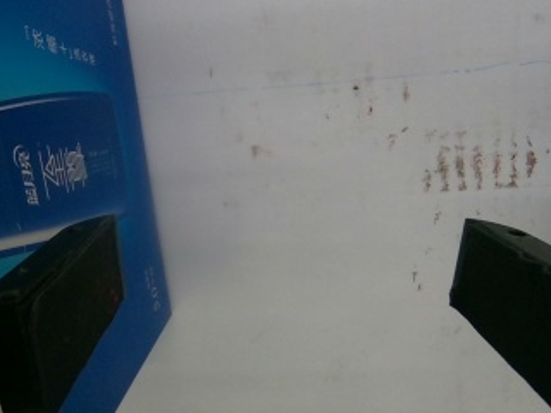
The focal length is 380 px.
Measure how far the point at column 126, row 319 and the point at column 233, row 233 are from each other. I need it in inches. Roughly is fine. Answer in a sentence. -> Measured point to point, the point at column 126, row 319 and the point at column 233, row 233 are 4 in apart.
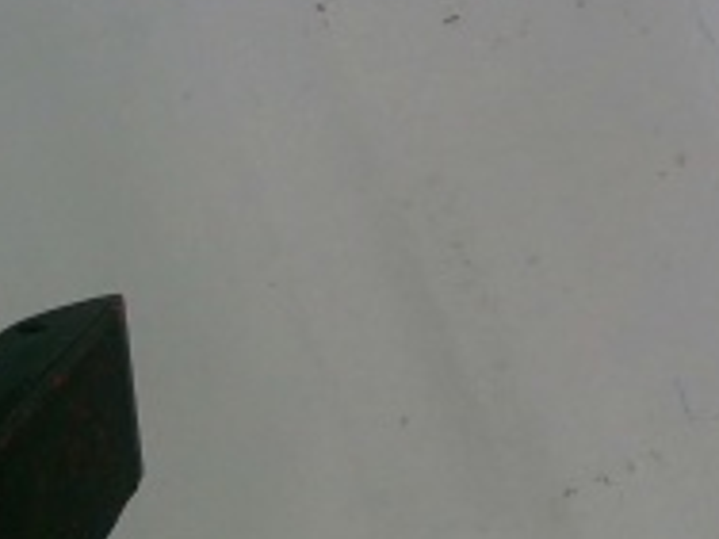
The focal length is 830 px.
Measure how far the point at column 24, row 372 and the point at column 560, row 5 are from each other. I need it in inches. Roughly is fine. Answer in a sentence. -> Measured point to point, the point at column 24, row 372 and the point at column 560, row 5 are 9 in apart.
